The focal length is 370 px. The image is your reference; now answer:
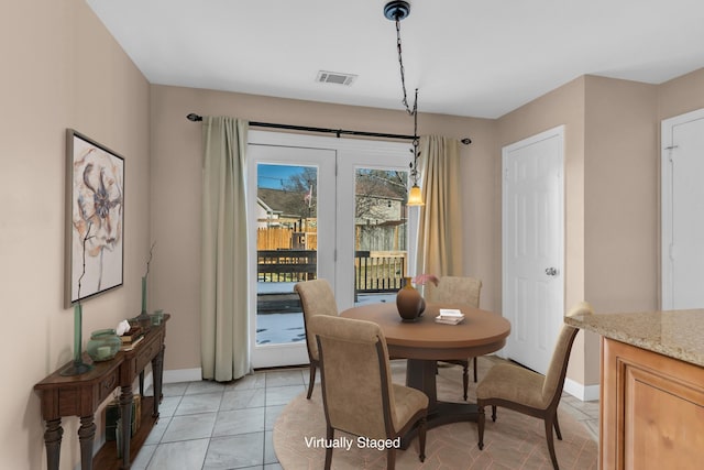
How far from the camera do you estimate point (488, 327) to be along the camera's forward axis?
7.53 feet

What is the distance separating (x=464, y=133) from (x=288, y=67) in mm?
2170

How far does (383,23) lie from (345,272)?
232 cm

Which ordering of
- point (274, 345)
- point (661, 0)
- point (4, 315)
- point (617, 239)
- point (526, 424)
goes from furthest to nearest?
point (274, 345), point (617, 239), point (526, 424), point (661, 0), point (4, 315)

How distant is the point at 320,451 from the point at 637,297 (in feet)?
9.57

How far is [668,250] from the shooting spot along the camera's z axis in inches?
122

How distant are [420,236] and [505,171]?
1222mm

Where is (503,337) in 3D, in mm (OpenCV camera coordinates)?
(886, 599, 2150)

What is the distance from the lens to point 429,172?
395 cm

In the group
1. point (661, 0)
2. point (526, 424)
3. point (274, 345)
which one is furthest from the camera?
point (274, 345)

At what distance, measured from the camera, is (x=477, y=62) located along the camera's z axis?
2.91m

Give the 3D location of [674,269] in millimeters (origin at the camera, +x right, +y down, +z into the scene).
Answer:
(2675, 283, 3043)

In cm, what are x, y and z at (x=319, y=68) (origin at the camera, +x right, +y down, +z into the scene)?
(-27, -137, 303)

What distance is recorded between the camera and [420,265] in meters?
3.92

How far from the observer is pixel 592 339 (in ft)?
10.0

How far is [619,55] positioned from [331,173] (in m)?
2.56

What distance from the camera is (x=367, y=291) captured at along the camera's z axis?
13.0ft

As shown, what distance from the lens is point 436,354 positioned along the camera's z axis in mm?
2008

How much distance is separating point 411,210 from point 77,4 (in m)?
3.17

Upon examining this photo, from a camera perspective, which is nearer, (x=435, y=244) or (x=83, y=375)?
(x=83, y=375)

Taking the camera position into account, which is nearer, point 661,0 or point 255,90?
point 661,0

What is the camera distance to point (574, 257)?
124 inches

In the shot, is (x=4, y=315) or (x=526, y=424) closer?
(x=4, y=315)
